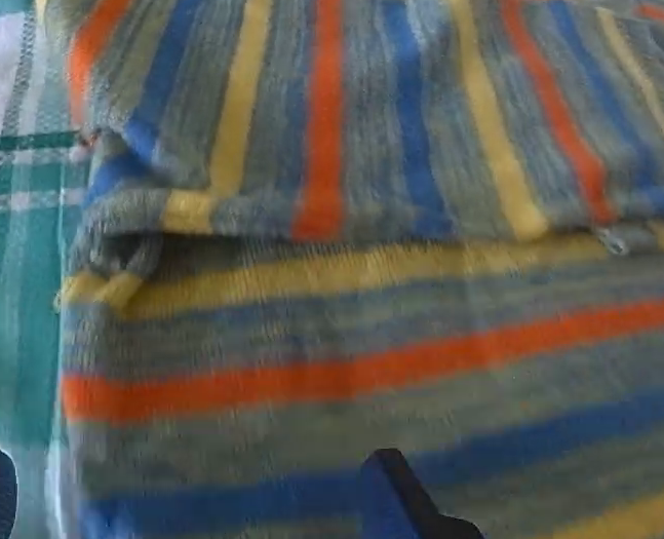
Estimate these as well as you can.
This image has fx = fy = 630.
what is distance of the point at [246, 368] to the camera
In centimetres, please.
13.8

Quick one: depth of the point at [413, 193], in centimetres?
17.1

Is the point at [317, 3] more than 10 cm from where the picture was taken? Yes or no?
yes

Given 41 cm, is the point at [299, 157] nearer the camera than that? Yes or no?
yes

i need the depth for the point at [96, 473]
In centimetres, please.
11.8

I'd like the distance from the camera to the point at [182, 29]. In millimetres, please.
201

